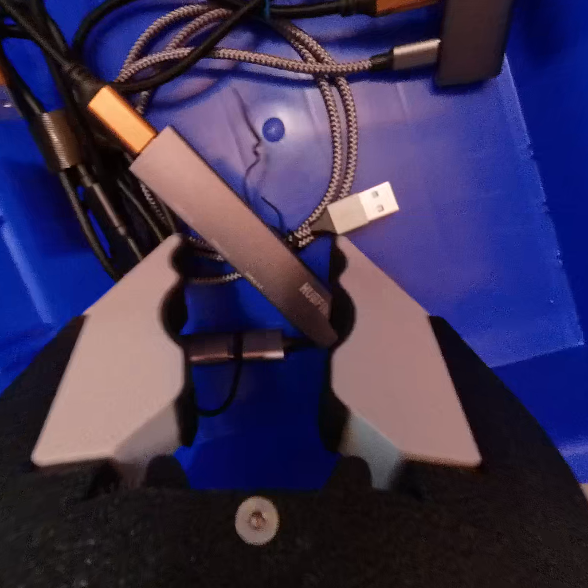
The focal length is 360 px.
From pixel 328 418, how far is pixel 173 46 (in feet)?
0.498

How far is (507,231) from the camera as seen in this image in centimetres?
15.6

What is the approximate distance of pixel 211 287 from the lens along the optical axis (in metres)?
0.167

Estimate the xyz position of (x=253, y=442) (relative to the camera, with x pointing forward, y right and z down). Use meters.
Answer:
(0.174, -0.021, 0.071)

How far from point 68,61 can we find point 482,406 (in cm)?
14.6

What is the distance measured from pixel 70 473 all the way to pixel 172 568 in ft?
0.082

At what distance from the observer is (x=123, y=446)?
62 millimetres

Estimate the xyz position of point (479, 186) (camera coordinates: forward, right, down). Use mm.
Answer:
(153, 75, -45)

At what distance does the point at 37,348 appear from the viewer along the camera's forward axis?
4.55 inches

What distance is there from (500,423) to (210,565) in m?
0.057

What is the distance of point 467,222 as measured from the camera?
0.515 feet

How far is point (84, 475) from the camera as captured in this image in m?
0.057

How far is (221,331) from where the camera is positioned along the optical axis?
0.166m

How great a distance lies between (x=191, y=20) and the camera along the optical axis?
0.140 metres

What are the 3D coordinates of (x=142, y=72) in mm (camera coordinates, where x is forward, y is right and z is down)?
(143, -66, -95)

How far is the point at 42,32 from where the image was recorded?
10.2 cm
